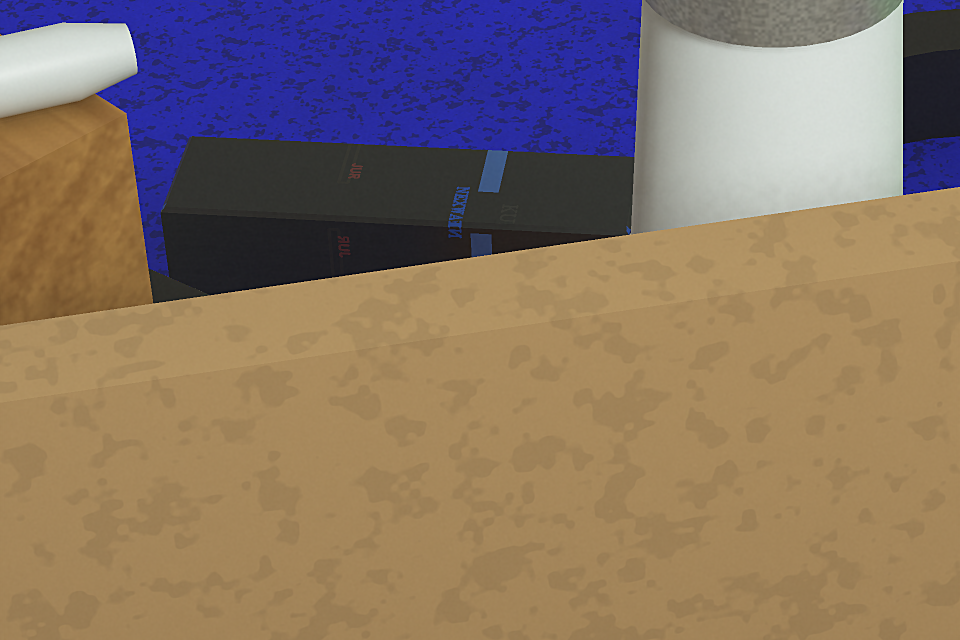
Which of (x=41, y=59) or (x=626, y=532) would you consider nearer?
(x=626, y=532)

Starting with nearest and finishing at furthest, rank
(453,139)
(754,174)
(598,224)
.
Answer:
(754,174)
(598,224)
(453,139)

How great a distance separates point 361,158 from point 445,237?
27 mm

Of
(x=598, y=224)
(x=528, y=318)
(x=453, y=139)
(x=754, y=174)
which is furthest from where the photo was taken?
(x=453, y=139)

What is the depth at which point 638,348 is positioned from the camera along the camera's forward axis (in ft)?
0.848

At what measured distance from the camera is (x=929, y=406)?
26.9 cm

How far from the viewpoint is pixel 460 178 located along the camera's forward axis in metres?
0.537

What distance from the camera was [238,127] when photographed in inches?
26.68

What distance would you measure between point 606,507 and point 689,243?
2.7 cm

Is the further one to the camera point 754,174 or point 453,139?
point 453,139

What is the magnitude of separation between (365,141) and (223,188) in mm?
136

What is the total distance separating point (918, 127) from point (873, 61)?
35.4 cm

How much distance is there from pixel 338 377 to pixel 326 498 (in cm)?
1.4

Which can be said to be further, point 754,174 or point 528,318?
point 754,174

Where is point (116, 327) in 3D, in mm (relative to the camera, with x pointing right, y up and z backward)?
(-33, -1, -257)

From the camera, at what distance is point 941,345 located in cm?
26.5

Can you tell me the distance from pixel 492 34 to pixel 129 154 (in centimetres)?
38.0

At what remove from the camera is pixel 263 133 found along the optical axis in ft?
2.215

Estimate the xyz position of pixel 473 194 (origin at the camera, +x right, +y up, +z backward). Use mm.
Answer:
(-1, 23, -533)

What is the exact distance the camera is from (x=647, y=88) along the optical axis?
31.9cm

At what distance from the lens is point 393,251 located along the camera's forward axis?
53.2 cm

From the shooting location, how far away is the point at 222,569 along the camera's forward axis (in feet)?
0.871

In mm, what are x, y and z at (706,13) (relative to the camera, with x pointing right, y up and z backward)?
(24, 32, -304)
